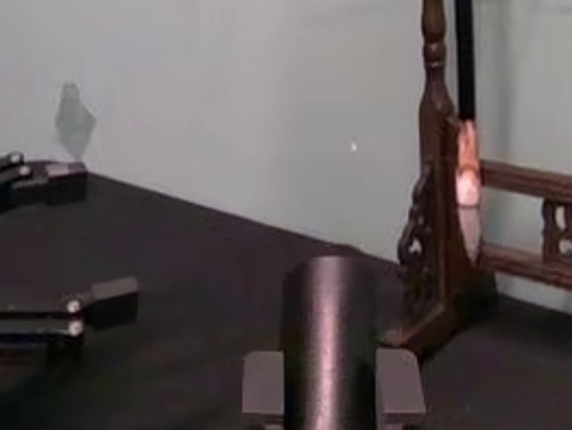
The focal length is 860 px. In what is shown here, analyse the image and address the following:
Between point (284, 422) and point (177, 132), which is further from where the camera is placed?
point (177, 132)

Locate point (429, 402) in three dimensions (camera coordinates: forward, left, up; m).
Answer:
(0.432, -0.070, -0.090)

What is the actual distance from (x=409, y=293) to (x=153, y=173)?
13.18 inches

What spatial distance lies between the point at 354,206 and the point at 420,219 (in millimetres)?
143

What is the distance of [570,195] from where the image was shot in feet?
1.297

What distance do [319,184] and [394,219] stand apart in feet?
0.207

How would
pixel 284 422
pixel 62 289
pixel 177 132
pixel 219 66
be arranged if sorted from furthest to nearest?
1. pixel 177 132
2. pixel 219 66
3. pixel 62 289
4. pixel 284 422

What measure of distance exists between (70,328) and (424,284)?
0.669ft

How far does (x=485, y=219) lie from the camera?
1.652ft

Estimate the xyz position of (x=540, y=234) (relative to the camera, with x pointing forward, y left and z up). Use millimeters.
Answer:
(480, -141, -10)

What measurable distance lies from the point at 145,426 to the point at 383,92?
9.44 inches

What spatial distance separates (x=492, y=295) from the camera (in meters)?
0.500

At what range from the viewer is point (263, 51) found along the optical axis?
1.929 ft

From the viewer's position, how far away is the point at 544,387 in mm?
432

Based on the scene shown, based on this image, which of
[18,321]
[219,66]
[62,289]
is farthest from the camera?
[219,66]

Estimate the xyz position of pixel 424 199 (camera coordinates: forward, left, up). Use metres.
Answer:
(0.435, -0.070, 0.008)

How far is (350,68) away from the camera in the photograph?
0.542 m

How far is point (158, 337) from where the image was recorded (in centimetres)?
50.9

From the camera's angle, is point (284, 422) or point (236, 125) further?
point (236, 125)

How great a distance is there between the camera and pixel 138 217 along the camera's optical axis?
0.669m

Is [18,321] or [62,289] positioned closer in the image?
[18,321]

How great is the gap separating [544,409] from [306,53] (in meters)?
0.268

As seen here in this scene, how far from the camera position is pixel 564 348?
0.458 m
